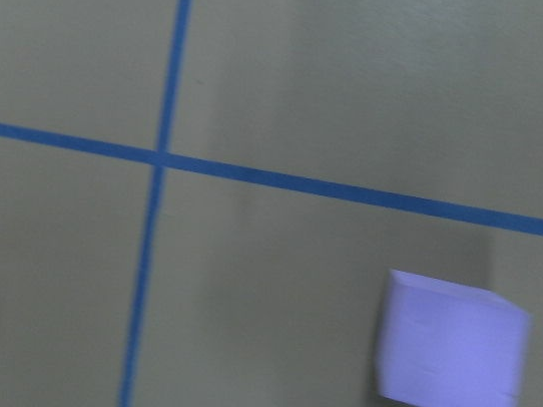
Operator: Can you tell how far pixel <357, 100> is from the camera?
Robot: 305 millimeters.
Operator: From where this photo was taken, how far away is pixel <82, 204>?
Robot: 340 millimeters.
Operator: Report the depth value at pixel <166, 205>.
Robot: 328 millimeters.
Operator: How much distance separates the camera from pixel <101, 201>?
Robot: 338 millimeters.
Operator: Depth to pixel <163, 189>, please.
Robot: 329 millimeters.
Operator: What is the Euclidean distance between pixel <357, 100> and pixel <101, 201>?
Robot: 196 millimeters.
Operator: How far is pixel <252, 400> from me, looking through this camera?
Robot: 316 millimeters.
